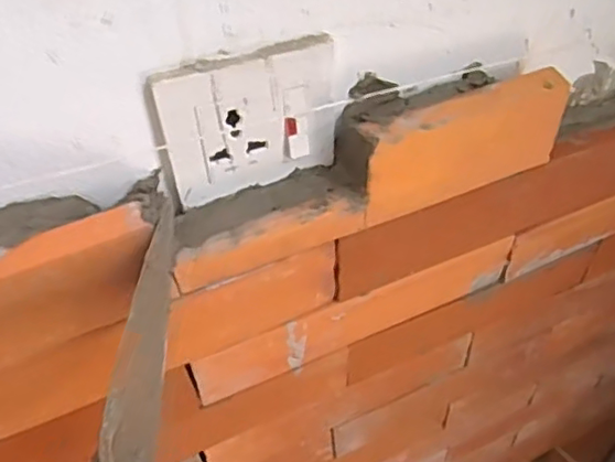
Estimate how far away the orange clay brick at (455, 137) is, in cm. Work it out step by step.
Opposite edges: (367, 179), (565, 108)
True size ≈ 11.9 cm
Apparent size = √((565 − 367)² + (179 − 108)²) = 210 px
Focal length ≈ 650 px
Depth = focal length × true size / apparent size = 650 × 11.9 / 210 = 36.8 cm
